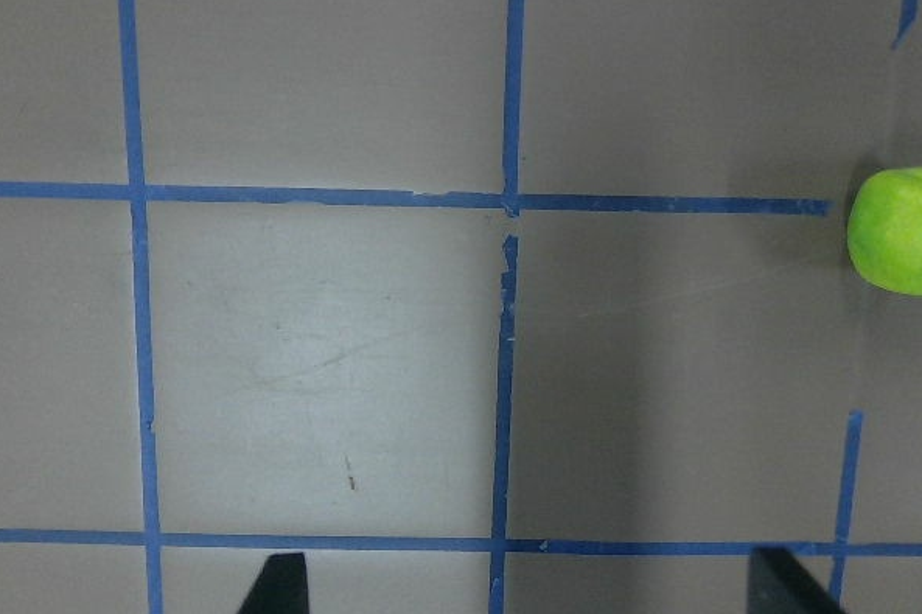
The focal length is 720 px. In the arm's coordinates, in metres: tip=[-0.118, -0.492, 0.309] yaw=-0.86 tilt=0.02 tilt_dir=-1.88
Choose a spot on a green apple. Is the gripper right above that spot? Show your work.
Green apple: pixel (904, 229)
Spot straight below the gripper: (483, 328)
Error right in the picture ≈ 0.236 m
Error up in the picture ≈ 0.062 m
Picture right, in the arm's axes = (cos(yaw), sin(yaw)) = (cos(-0.86), sin(-0.86)) = (0.652, -0.758)
Picture up, in the arm's axes = (-sin(yaw), cos(yaw)) = (0.758, 0.652)
Move = error right × picture right + error up × picture up = 0.236 × (0.652, -0.758) + 0.062 × (0.758, 0.652) = (0.201, -0.138) m
New position = tip + move = (-0.118, -0.492) + (0.201, -0.138) = (0.083, -0.630) m
Distance to move = √(0.201² + (-0.138)²) = 0.244 m
Lined up (within 0.02 m)? 0.244 ≥ 0.02, so no
